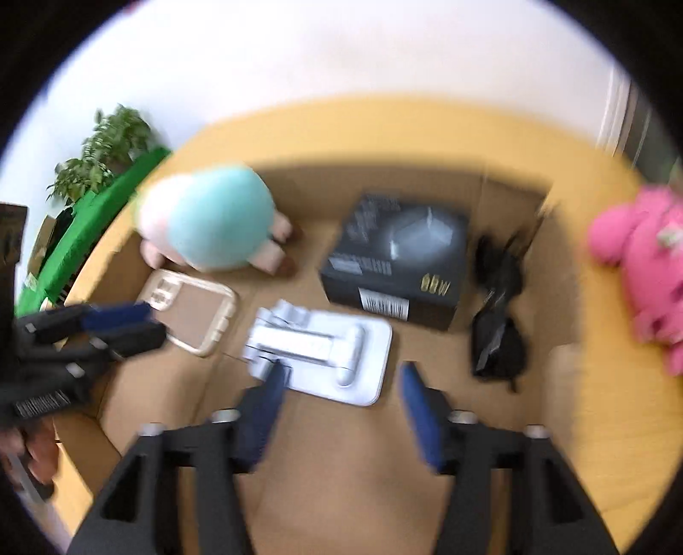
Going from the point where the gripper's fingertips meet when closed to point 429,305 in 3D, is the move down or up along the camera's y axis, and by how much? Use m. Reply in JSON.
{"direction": "up", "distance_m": 0.029}

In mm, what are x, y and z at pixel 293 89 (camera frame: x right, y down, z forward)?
(-149, -607, 585)

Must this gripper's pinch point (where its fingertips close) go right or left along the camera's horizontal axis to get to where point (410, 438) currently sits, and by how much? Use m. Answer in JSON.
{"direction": "right", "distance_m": 0.045}

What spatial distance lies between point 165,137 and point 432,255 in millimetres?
1265

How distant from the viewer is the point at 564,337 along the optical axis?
11.4 centimetres

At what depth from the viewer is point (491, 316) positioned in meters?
0.17

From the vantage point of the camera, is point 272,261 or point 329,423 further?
point 272,261

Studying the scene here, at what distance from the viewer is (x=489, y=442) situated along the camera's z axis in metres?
0.06

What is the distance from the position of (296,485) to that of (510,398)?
0.17 metres

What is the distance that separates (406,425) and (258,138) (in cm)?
61.1

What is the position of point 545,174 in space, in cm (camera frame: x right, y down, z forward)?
(32.2, -19.0, 28.8)

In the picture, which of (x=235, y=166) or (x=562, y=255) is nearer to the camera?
(x=562, y=255)

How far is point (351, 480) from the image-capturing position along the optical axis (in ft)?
0.48

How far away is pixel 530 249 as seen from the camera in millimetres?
195

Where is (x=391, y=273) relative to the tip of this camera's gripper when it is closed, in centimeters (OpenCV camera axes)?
(3.1, -5.1, 4.5)

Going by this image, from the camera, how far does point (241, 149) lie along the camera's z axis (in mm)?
484

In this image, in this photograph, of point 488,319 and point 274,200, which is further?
point 274,200

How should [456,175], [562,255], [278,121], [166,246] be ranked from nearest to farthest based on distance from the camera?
[562,255], [456,175], [166,246], [278,121]

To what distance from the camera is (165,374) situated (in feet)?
0.70

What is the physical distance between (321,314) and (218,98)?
0.91 meters

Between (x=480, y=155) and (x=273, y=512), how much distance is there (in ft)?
1.65

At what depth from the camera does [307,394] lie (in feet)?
0.61

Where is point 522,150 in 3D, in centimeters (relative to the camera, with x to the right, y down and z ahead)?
(32.1, -25.8, 33.1)

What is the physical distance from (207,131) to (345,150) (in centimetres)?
65.6

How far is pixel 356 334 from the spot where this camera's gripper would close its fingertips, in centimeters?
4.9

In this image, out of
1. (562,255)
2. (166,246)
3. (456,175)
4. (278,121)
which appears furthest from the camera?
(278,121)

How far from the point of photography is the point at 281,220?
25.7 cm
